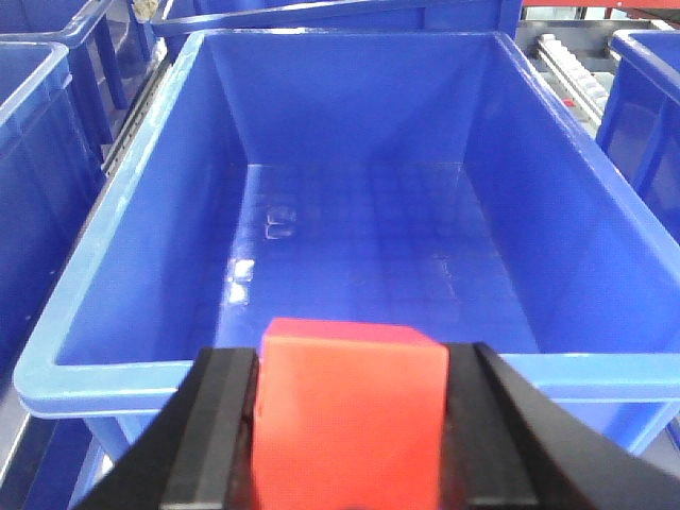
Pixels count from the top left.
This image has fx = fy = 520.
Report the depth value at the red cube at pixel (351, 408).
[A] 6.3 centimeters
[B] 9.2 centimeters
B
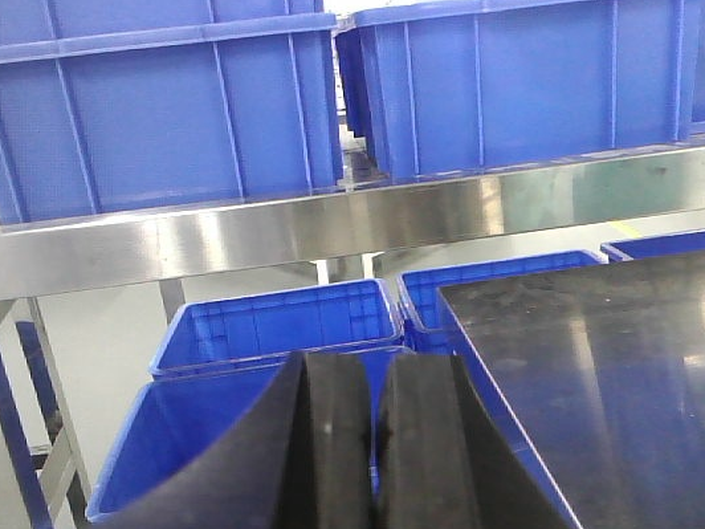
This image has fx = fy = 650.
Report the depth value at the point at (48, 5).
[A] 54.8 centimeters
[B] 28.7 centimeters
A
